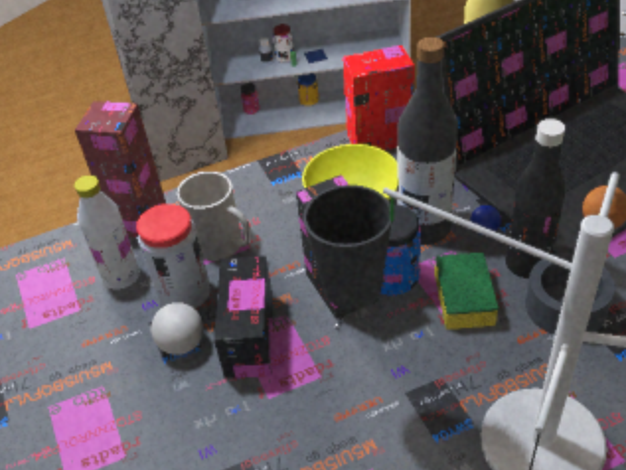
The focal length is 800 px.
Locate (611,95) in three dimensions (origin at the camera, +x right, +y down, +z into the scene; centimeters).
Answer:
(49.1, -22.9, 133.2)

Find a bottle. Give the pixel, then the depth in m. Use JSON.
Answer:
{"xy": [429, 145], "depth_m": 1.015}

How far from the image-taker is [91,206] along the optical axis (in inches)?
40.53

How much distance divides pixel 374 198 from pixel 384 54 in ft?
1.626

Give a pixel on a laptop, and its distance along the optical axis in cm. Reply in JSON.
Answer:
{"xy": [575, 85], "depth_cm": 129.0}

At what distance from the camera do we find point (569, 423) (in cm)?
90.3

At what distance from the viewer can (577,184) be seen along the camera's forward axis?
118.5 cm

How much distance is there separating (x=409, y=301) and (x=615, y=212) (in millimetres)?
368

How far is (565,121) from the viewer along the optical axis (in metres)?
1.294

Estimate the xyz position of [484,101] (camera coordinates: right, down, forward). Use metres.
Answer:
(0.256, -0.198, 1.203)

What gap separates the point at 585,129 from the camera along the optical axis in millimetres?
1274

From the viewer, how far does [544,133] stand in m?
0.932

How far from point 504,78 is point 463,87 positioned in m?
0.079

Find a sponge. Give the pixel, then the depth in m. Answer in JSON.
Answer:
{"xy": [465, 291], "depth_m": 1.027}

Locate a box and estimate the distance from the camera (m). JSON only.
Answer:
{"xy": [243, 318], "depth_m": 0.964}

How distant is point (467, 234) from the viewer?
3.771 ft

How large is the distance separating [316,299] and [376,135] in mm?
323

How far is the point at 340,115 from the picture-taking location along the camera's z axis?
2.904 m
